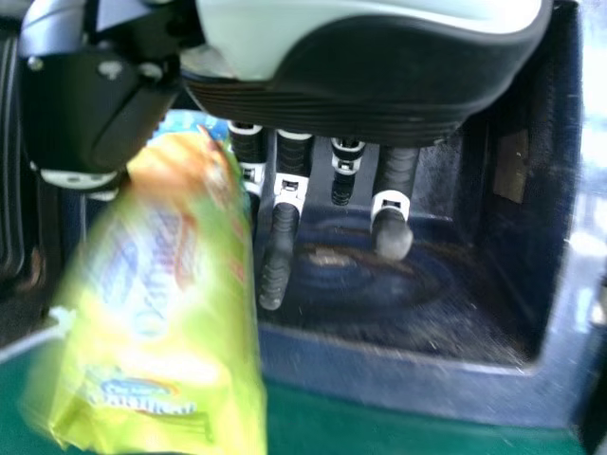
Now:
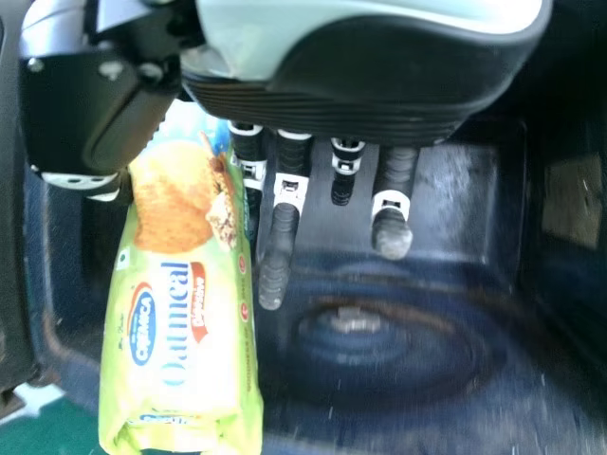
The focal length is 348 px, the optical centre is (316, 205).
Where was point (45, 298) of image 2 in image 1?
[81, 234]
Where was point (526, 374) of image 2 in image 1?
[462, 301]
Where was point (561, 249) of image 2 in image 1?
[505, 208]
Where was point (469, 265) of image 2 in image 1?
[435, 223]
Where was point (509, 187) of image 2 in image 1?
[472, 156]
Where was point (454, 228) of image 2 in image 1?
[423, 191]
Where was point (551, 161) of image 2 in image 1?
[503, 134]
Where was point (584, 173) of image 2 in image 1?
[521, 144]
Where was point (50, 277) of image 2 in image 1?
[85, 217]
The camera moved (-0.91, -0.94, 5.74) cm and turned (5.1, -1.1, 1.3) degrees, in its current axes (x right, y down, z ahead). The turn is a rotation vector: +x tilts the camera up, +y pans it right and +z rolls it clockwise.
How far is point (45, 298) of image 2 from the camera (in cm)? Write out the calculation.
Match in image 1: (81, 234)
Lens distortion: too large to triangulate
Depth ≈ 15.5 cm
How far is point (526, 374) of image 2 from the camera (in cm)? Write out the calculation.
Match in image 1: (462, 301)
Lens distortion: too large to triangulate
Depth ≈ 14.8 cm
